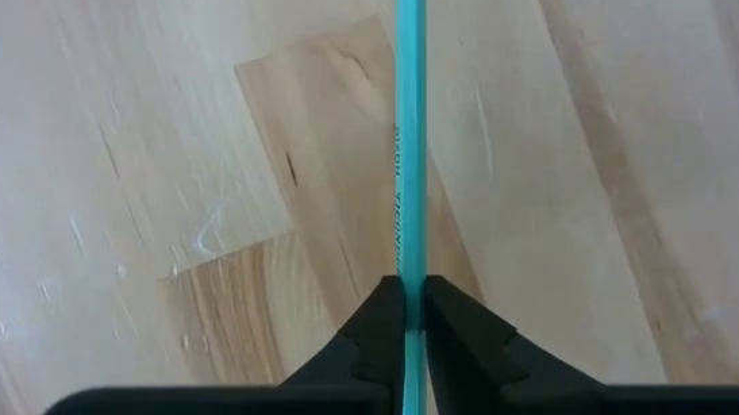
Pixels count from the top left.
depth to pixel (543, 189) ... 0.125 m
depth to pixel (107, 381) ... 0.123 m
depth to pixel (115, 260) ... 0.123 m
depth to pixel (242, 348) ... 0.124 m
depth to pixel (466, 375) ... 0.067 m
